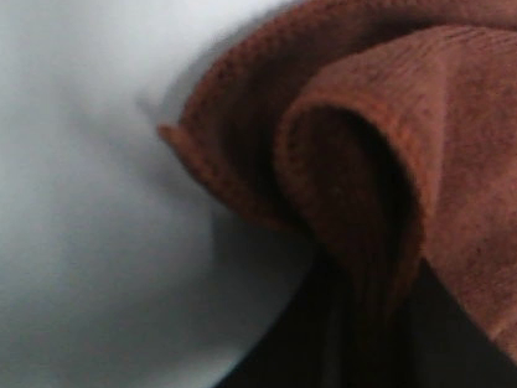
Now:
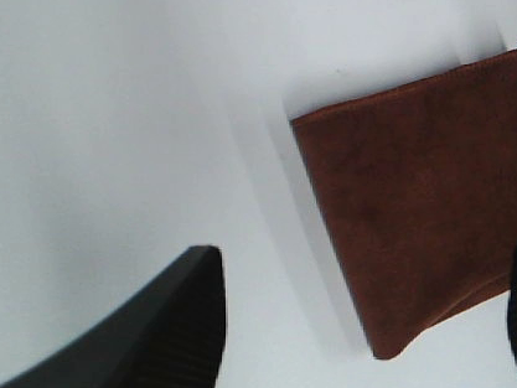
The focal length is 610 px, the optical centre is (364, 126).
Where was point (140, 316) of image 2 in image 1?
on the gripper
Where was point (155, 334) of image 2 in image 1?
on the gripper
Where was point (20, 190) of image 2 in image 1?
out of view
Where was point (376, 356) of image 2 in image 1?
out of view
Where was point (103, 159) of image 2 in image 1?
out of view
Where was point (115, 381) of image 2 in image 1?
on the gripper
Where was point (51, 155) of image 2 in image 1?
out of view
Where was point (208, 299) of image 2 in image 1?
on the gripper
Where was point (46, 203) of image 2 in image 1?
out of view
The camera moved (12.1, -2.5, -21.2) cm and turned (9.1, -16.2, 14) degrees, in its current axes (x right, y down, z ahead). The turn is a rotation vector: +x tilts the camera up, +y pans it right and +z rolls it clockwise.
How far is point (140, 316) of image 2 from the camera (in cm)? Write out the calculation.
In image 1: it moves with the camera, so can't triangulate
Depth by eye ≈ 8.9 cm
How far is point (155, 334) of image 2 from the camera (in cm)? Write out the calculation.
In image 1: it moves with the camera, so can't triangulate
Depth by eye ≈ 8.5 cm
